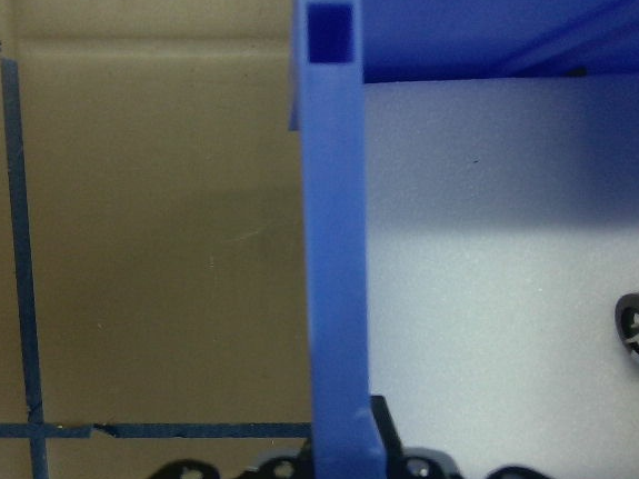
- How far into the scene is the point at (x=223, y=81), counting from the camera, in millimeters? Roughly is fine.
- 306mm
- Give me the depth of the point at (x=523, y=307). Answer in millimeters. Roughly is fine.
- 286mm
- Taking depth into account, what's the distance between the point at (x=606, y=360) and the point at (x=451, y=202), in millimeters? Roughly is fine.
- 126mm
- How far off is the point at (x=261, y=101) from whoever took this picture, in millimeters? Roughly is fine.
- 308mm
- Give the depth of the point at (x=606, y=360) relative to the camera. Answer in millimeters. Roughly is fine.
- 289mm
- Tell me the distance between the point at (x=110, y=438) and the point at (x=261, y=101). Answer in millimeters. Roughly is fine.
- 234mm
- the depth at the point at (x=451, y=202), in millimeters? Roughly is fine.
- 280mm
- camera to the point at (x=256, y=159) distance pls
Answer in millimeters. Roughly is fine.
- 311mm
